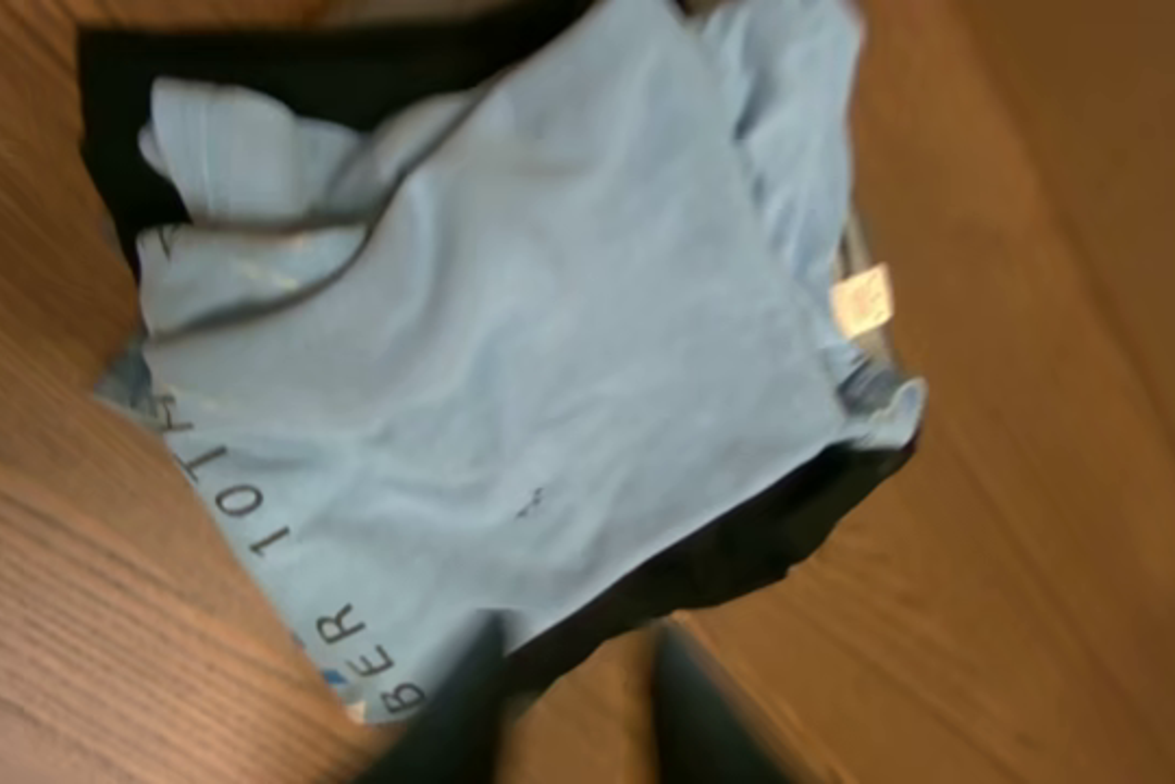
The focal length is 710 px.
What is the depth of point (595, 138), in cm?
23.9
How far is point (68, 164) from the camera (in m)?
0.291
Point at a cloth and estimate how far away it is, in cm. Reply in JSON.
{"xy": [497, 358], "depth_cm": 24.3}
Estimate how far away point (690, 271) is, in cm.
25.9
